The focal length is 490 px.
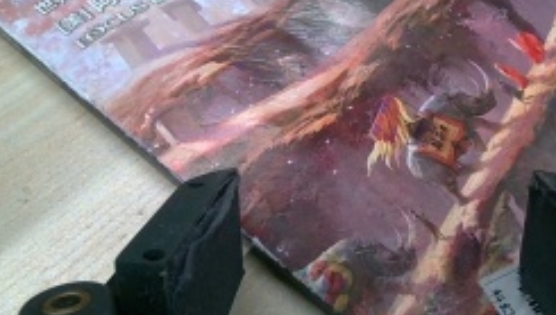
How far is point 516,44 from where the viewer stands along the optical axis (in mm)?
133

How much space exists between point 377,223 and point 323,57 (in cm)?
4.9

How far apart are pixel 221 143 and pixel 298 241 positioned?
3.0 centimetres

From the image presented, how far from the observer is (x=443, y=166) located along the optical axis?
0.111 m

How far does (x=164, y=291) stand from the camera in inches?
2.48

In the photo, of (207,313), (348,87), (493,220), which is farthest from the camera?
(348,87)

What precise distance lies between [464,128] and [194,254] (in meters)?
0.077

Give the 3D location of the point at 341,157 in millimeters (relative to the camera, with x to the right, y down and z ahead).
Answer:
(15, 0, 114)

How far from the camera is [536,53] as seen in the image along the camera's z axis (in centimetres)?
13.1

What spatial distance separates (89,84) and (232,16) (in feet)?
0.134

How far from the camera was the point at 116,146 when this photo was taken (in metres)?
0.125

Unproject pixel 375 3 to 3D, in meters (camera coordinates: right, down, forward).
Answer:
(0.028, -0.044, 0.141)

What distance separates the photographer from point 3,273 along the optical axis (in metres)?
0.107

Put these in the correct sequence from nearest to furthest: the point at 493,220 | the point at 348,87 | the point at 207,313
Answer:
the point at 207,313 → the point at 493,220 → the point at 348,87

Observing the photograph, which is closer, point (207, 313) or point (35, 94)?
point (207, 313)

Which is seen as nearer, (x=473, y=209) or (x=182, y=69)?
(x=473, y=209)

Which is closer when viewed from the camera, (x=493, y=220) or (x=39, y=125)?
(x=493, y=220)

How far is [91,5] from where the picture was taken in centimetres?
14.2

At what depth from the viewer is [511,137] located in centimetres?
11.6

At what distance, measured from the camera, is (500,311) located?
93 mm

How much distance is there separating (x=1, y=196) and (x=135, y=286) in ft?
0.228

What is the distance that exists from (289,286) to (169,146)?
0.042 m

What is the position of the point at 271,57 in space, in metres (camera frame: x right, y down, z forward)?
(-0.001, -0.026, 0.131)
